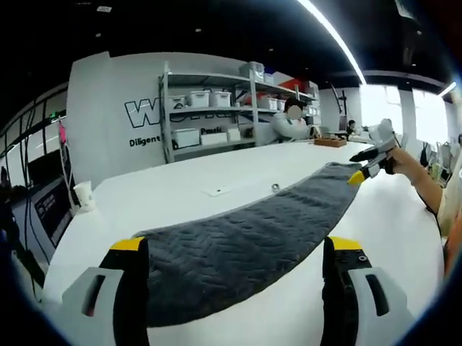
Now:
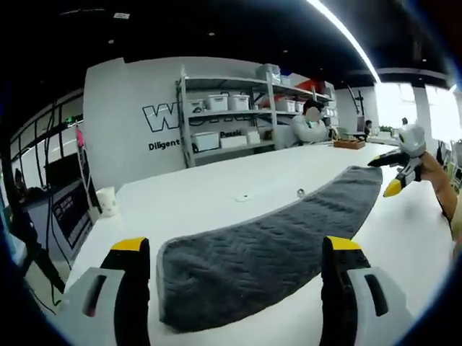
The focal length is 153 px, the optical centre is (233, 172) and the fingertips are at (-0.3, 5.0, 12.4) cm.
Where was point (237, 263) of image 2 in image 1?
[201, 257]
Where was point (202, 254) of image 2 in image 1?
[168, 247]
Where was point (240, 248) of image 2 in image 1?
[206, 242]
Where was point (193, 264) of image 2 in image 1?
[158, 258]
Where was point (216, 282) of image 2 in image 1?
[179, 276]
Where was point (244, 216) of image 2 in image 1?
[214, 210]
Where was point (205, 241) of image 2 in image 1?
[172, 234]
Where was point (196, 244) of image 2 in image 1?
[163, 237]
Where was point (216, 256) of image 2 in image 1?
[181, 250]
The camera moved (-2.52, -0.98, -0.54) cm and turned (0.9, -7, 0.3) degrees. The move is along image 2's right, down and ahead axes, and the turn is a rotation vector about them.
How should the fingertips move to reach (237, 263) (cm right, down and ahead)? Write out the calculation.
Match in image 1: (201, 257)
Lens distortion: too large to triangulate
Depth: about 18.9 cm
Right of the camera: about 0.5 cm
Down from the camera: about 12.9 cm
Offset = (right, down, depth) - fingertips = (0.5, 12.9, 18.9) - (-0.3, 5.0, 12.4) = (0.8, 7.9, 6.5) cm
Between the fingers? no
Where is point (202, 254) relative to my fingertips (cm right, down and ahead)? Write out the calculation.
Match in image 1: (168, 247)
Lens distortion: too large to triangulate
Depth: about 21.1 cm
Right of the camera: about -4.9 cm
Down from the camera: about 12.7 cm
Offset = (right, down, depth) - fingertips = (-4.9, 12.7, 21.1) - (-0.3, 5.0, 12.4) = (-4.6, 7.7, 8.7) cm
Between the fingers? no
